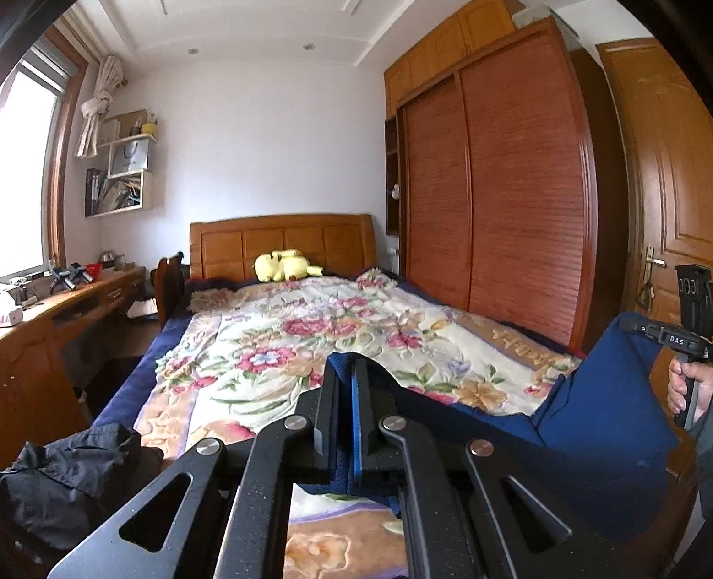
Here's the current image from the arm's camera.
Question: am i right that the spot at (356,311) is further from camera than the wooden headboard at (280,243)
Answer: No.

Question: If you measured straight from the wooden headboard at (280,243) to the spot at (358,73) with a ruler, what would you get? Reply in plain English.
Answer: About 5.7 feet apart.

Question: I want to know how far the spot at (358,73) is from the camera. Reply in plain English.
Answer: That's 6.6 feet.

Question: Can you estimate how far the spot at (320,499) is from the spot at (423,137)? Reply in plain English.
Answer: That's roughly 6.2 feet.

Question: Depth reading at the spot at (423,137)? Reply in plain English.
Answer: 5.3 feet.

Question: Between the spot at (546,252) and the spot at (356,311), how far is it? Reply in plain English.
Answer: Best guess: 3.1 feet.

